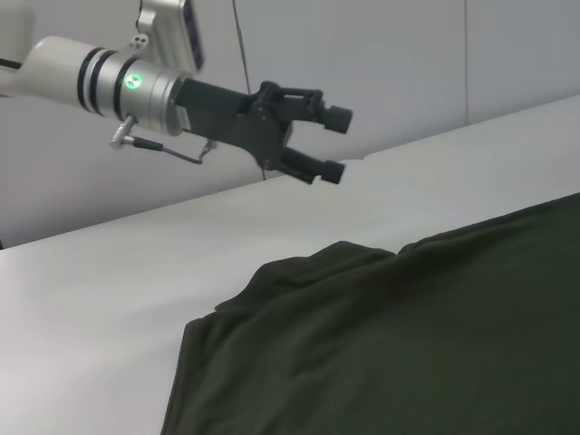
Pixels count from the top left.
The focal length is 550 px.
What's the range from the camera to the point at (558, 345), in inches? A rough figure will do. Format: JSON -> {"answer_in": 16}
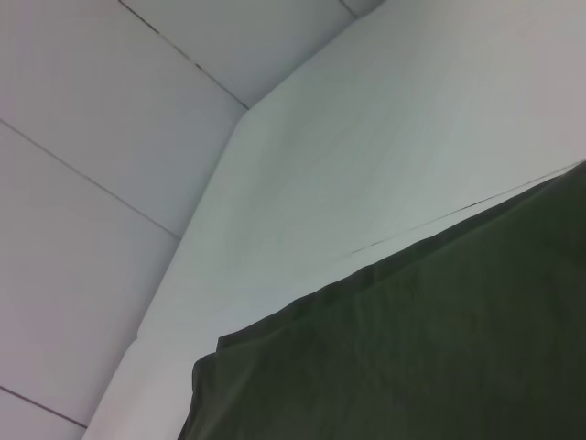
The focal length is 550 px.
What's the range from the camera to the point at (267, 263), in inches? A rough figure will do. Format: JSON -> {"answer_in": 28}
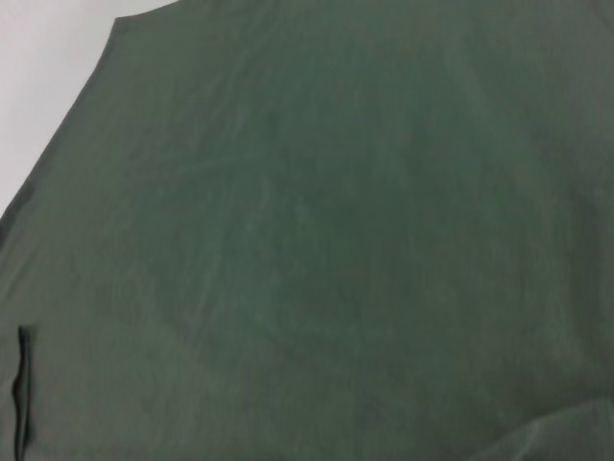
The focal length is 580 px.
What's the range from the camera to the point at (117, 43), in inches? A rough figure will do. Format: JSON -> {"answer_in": 25}
